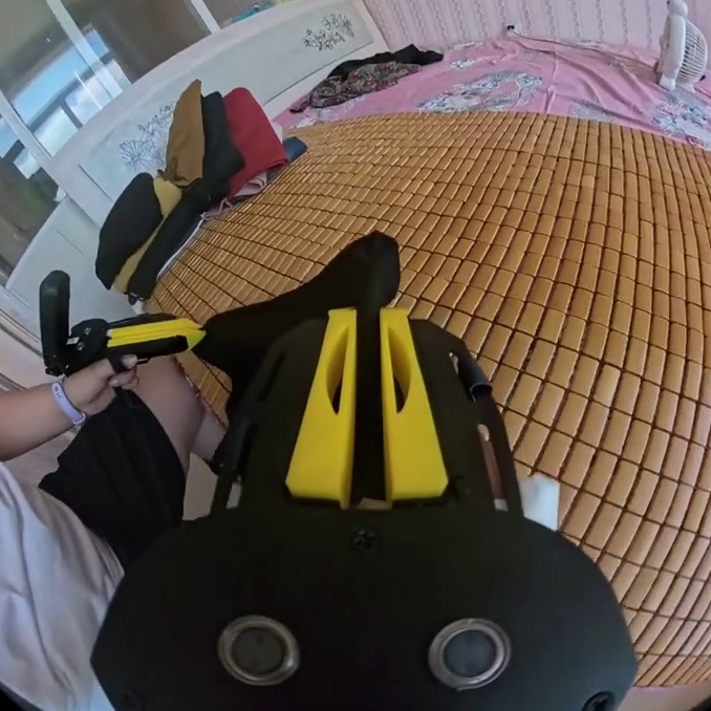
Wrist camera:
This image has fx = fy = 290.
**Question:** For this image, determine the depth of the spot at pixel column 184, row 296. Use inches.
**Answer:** 22.8

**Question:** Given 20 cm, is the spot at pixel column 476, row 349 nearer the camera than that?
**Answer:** No.

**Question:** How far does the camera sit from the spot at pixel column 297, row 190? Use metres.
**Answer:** 0.589

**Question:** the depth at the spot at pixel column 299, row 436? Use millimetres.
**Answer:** 73

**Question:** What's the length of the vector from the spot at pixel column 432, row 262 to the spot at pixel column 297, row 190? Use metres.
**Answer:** 0.414

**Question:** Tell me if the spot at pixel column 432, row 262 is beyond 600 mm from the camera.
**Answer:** No.

